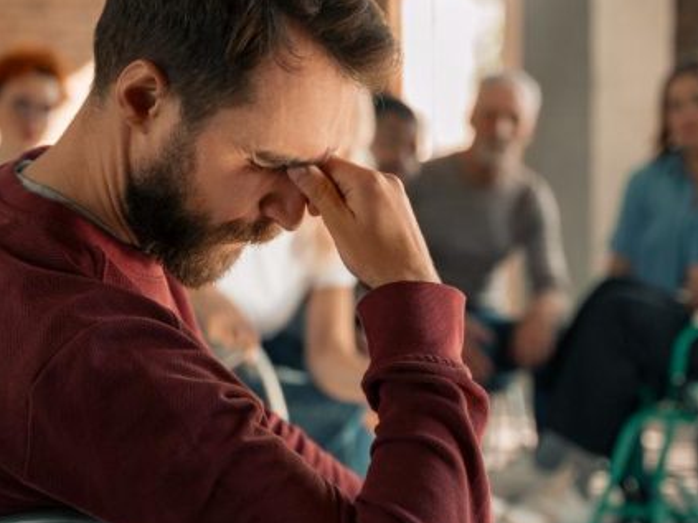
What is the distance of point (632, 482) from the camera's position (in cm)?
355

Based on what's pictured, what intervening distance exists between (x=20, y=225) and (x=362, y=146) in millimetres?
2158

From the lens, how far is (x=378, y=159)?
4.55m

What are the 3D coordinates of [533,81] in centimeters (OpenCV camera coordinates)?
(79, -77, 599)

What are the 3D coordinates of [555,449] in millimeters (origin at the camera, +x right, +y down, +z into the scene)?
(555, 506, 3749)

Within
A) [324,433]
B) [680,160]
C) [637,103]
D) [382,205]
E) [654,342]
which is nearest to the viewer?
[382,205]

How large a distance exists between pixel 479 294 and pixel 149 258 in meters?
3.28

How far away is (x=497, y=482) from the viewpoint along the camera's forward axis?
459 centimetres

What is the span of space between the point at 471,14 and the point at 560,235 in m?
4.16

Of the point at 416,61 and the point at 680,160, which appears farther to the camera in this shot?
the point at 416,61

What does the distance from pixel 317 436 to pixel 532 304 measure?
169cm

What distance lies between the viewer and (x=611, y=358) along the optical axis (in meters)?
3.41

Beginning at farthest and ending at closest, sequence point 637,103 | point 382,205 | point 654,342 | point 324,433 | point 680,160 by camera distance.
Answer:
point 637,103
point 680,160
point 654,342
point 324,433
point 382,205

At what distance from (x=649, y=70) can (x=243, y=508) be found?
5.18 m

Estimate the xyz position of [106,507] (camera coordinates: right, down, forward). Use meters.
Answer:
(-0.16, 0.16, 0.90)

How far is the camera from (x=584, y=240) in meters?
5.87

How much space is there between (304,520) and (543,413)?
2.84 m

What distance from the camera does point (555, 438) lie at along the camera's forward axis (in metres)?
3.75

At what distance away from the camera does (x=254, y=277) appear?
2.76m

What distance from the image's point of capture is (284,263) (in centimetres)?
276

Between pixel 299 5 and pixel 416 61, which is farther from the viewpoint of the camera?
pixel 416 61

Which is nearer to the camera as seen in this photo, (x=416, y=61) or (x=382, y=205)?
(x=382, y=205)

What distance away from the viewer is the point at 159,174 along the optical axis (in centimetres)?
104
